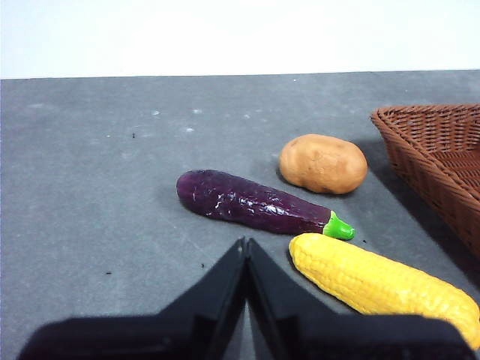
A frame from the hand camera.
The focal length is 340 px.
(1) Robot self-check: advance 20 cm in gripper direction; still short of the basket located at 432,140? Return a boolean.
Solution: True
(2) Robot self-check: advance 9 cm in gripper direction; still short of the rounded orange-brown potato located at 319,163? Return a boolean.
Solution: True
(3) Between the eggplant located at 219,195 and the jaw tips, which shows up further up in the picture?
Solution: The eggplant located at 219,195.
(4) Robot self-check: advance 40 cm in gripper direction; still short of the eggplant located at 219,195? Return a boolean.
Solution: False
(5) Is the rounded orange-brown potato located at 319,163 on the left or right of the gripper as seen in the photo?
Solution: Right.
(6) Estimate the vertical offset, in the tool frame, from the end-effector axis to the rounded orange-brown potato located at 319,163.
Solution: 3.2 cm down.
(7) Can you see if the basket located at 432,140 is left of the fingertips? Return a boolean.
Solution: False
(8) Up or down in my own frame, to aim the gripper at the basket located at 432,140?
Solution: Down.
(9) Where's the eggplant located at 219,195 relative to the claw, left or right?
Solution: Left.
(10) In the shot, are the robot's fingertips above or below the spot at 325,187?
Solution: Below.
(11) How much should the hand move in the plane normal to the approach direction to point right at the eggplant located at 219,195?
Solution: 2.4 cm left and 4.9 cm down.
